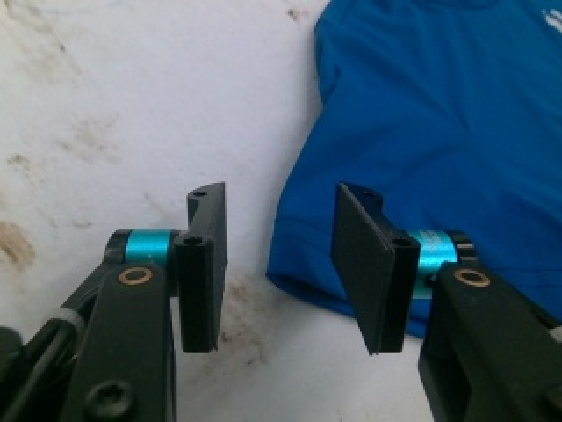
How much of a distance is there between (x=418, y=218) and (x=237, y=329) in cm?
8.5

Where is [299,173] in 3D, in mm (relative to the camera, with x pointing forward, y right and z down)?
(147, 7, -14)

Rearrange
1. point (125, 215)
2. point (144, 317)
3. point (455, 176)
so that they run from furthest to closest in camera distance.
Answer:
point (455, 176) → point (125, 215) → point (144, 317)

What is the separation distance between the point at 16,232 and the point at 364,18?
0.646 feet

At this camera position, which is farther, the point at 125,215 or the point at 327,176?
the point at 327,176

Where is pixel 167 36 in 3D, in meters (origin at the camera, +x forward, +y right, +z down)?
(0.160, -0.049, -0.075)

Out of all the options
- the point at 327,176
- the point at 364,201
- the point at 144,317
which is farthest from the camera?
the point at 327,176

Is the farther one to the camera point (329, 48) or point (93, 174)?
point (329, 48)

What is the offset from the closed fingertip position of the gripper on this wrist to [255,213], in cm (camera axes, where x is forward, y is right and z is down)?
(2.2, -0.9, -0.1)

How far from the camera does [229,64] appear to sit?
6.48 inches

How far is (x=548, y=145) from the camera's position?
20.7cm

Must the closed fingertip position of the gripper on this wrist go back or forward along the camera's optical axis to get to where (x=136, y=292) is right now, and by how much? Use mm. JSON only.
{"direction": "back", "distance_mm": 49}

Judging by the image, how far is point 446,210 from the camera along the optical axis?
0.536ft

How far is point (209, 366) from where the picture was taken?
106 millimetres

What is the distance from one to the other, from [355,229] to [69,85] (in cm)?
11.4

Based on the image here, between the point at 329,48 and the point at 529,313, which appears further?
the point at 329,48

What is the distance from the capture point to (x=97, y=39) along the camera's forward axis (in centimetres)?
14.6

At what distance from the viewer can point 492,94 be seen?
0.214 metres

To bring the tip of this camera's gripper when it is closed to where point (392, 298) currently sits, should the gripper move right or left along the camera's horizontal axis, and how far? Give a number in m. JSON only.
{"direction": "right", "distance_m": 0.022}

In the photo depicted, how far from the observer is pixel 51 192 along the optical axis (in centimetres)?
11.2

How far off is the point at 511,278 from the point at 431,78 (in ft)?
0.348

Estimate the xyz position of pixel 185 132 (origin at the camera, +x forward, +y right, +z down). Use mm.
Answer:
(140, -36, -29)

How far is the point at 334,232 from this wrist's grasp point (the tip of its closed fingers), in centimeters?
1.6

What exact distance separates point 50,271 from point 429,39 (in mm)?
221

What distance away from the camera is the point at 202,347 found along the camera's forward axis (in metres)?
0.080

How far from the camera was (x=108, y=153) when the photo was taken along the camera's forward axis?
12.5cm
